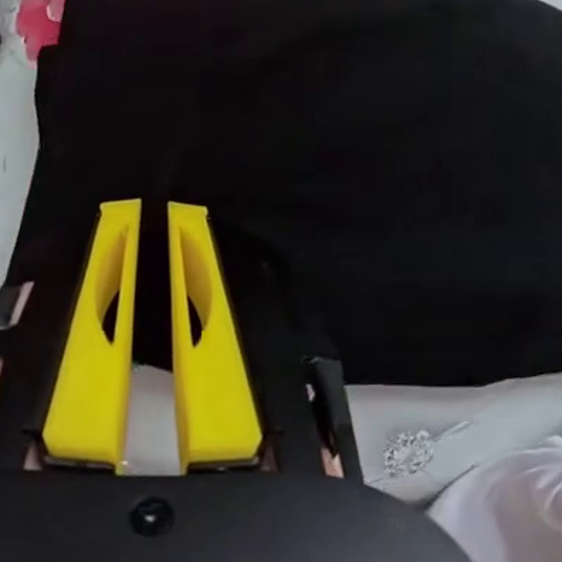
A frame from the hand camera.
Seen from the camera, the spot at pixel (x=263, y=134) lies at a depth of 7.1 inches.
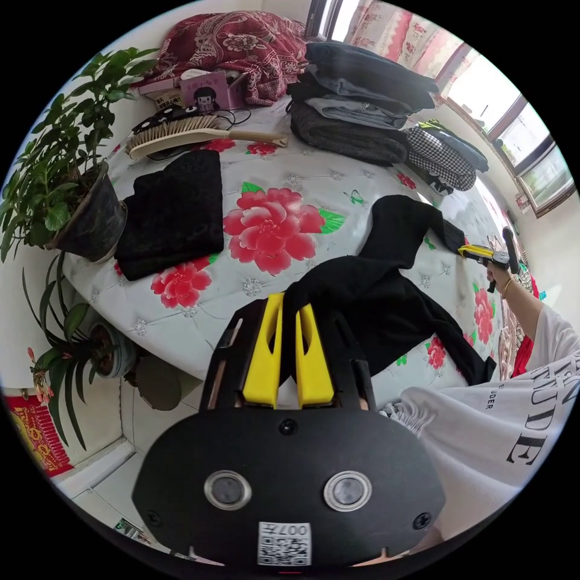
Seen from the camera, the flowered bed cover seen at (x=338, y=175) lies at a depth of 14.9 inches.
